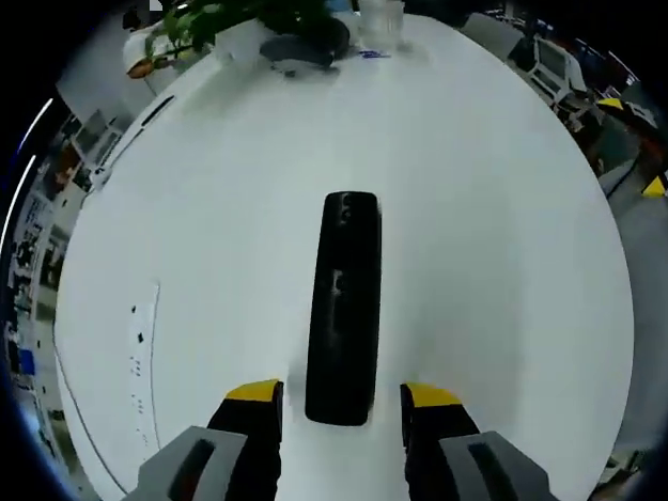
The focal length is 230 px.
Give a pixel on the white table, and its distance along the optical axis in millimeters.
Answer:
(495, 272), 143 millimeters

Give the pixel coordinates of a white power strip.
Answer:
(142, 348)

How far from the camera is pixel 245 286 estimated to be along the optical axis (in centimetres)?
16.4

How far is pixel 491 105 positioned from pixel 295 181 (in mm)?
308

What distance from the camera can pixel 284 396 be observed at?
131 millimetres

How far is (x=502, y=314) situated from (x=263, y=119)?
326 mm

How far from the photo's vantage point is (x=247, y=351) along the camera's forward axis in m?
0.146

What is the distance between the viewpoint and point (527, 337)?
12.0 centimetres

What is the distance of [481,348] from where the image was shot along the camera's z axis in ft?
0.410

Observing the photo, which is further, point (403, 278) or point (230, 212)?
point (230, 212)

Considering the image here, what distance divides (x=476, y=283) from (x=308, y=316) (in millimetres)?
126

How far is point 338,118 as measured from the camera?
223 mm

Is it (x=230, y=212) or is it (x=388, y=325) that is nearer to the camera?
(x=388, y=325)

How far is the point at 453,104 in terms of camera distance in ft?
0.730

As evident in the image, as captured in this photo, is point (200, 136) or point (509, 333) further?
point (200, 136)

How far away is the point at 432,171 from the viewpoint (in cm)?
18.2

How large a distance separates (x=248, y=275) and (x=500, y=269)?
20.0 centimetres

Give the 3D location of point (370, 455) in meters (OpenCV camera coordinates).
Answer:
(0.023, 0.142, 0.108)

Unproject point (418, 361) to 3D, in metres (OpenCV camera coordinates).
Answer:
(0.056, 0.073, 0.130)

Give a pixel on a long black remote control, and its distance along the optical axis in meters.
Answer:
[344,307], 0.122 meters
